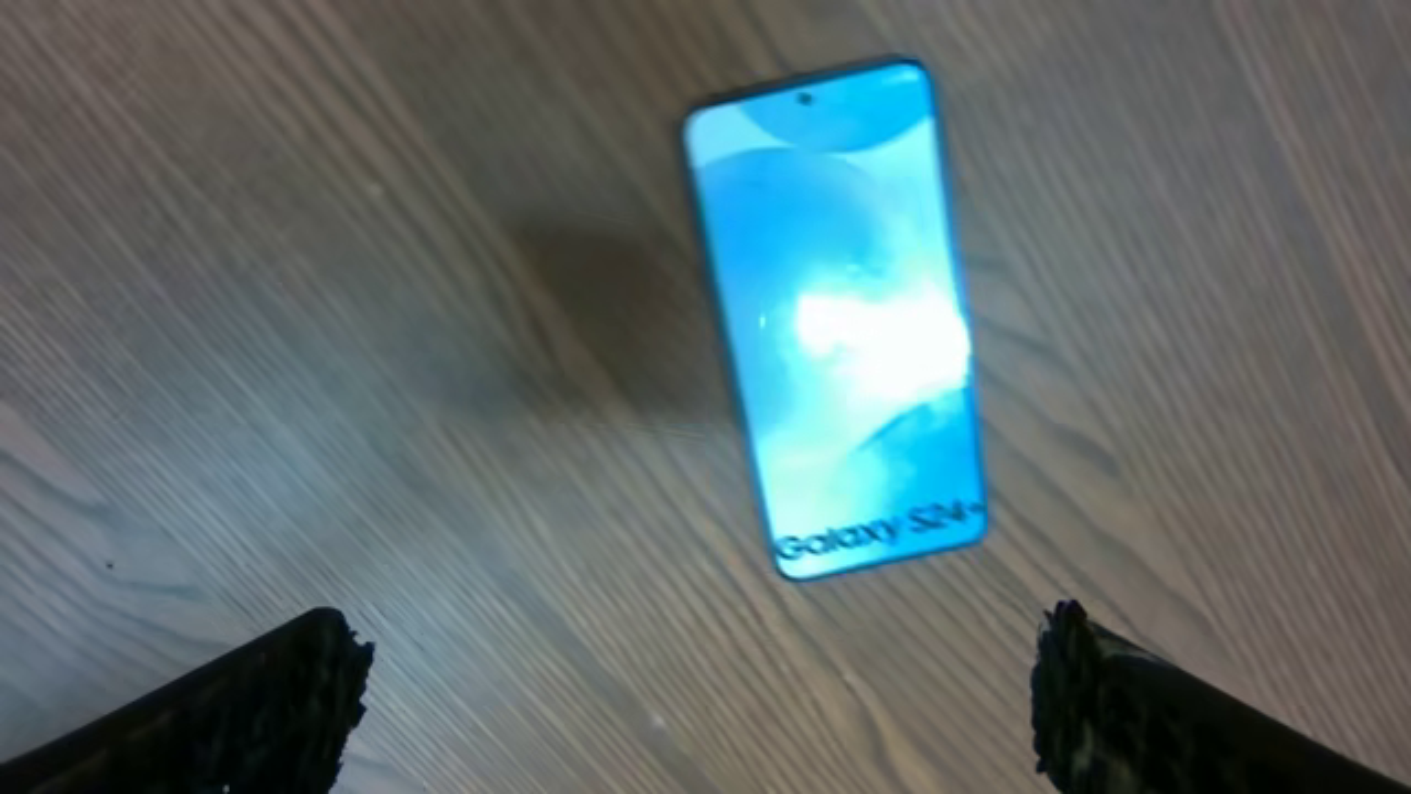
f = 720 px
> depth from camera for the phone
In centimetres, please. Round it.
21 cm
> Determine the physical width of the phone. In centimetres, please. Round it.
7 cm
